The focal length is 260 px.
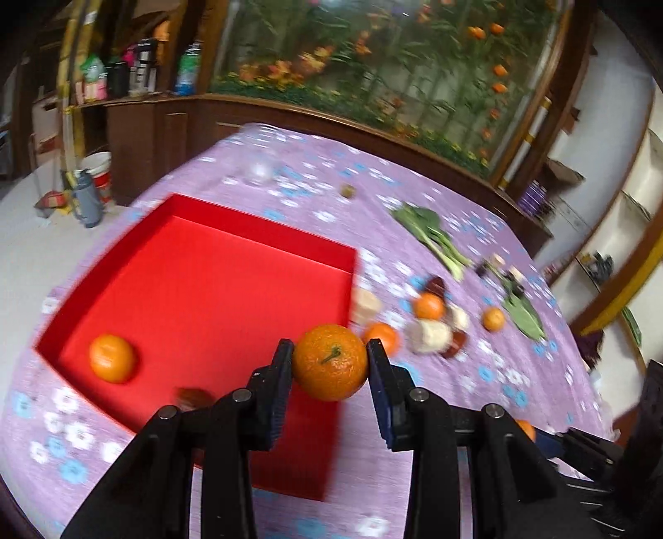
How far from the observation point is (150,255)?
21.7cm

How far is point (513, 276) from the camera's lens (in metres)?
0.416

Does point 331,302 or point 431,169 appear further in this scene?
point 431,169

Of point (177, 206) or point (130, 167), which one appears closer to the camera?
point (177, 206)

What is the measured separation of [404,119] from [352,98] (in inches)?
11.85

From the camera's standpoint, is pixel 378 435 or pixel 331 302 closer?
pixel 378 435

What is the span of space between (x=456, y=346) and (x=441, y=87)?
4.665 ft

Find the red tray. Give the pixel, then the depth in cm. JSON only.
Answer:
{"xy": [216, 290], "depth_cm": 21.8}

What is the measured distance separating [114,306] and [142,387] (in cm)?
8.5

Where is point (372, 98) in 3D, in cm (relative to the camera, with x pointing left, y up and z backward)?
(-21.9, 94.6, -107.3)

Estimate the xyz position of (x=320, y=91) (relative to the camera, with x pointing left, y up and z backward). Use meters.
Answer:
(0.053, 0.977, -1.059)

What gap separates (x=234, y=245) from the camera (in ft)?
0.868

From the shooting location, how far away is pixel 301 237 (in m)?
0.269

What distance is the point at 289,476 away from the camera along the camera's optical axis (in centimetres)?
13.1

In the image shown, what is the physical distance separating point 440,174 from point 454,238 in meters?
1.026

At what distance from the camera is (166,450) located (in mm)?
49

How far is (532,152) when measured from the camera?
1.117 m

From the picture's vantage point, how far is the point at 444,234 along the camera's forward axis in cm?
42.5
